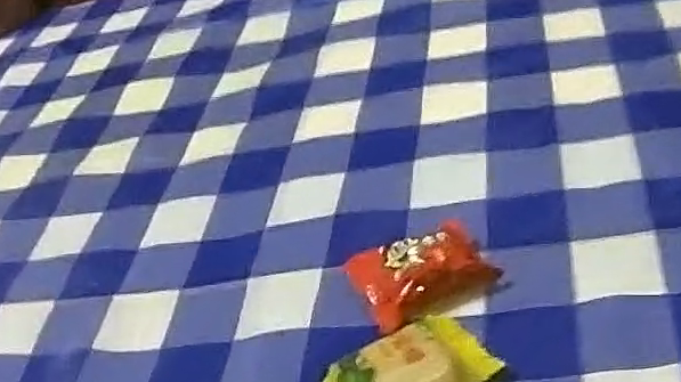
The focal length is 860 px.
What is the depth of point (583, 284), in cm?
25.5
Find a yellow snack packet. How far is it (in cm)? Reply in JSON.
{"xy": [413, 381], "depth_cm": 22.8}
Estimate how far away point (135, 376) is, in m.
0.270
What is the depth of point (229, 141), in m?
0.368
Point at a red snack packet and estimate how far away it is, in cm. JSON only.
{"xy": [421, 271], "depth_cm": 25.4}
